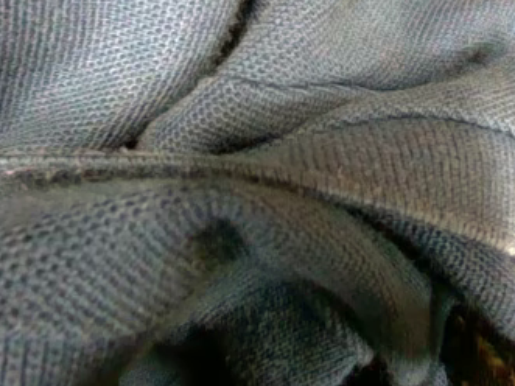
**Question:** How far to the left or right of where the gripper is pointing is the ribbed cloth seen at [226, 136] (centimetres)? A rough figure will do. Reply in plain English.
**Answer:** For the fingers to line up with the ribbed cloth seen at [226, 136], the hand should shift 1 centimeter to the left.

**Question:** In the gripper's frame of reference, is the ribbed cloth seen at [226, 136] up or down from the jaws' axis, and how much (centimetres)? A rough figure will do. Reply in plain English.
**Answer:** To bring the jaws onto the ribbed cloth seen at [226, 136] vertically in the wrist view, the gripper should travel 3 centimeters up.

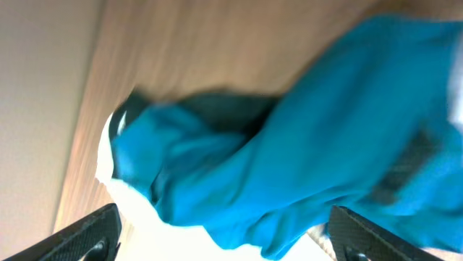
**Question:** How far to the left or right of where the gripper is pointing is the blue fabric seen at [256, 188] (centimetres)? A rough figure will do. Reply in plain English.
**Answer:** For the fingers to line up with the blue fabric, the hand should shift 4 centimeters to the right.

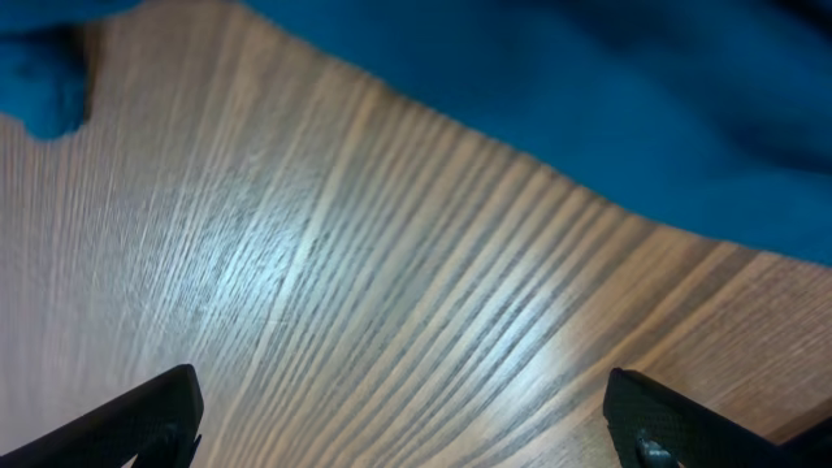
**Question:** How far to the left or right of where the gripper is pointing is the blue garment seen at [663, 95] (centimetres)? A rough figure will do. Reply in plain English.
**Answer:** For the fingers to line up with the blue garment seen at [663, 95], the hand should shift 6 centimeters to the right.

